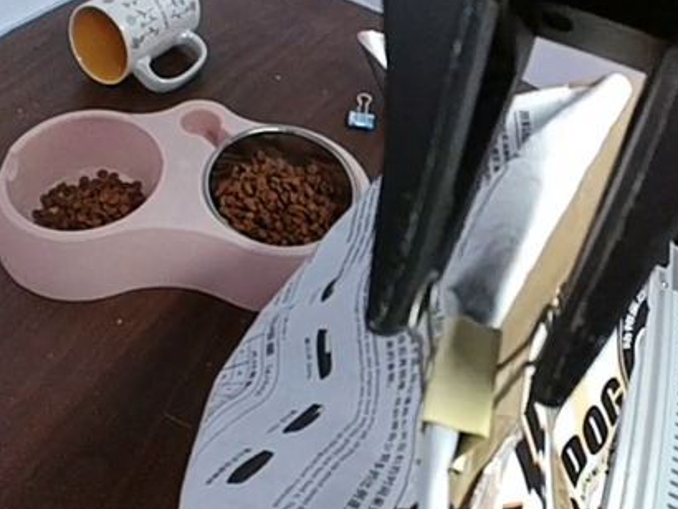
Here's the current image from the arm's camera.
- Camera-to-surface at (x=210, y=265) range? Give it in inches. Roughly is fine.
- The range from the camera to the surface at (x=210, y=265) is 15 inches.
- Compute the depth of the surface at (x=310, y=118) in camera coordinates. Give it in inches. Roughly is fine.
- Measured from the camera, the surface at (x=310, y=118) is 22 inches away.
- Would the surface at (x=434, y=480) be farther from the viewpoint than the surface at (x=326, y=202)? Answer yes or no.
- No
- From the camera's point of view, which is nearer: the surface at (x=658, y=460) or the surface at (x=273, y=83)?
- Of the surface at (x=658, y=460) and the surface at (x=273, y=83), nearest the camera position is the surface at (x=658, y=460).
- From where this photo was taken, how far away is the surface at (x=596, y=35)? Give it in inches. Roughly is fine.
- From the look of it, the surface at (x=596, y=35) is 4 inches from the camera.
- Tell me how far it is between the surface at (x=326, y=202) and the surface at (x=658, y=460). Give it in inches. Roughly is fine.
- Going straight from the surface at (x=326, y=202) to the surface at (x=658, y=460) covers 13 inches.
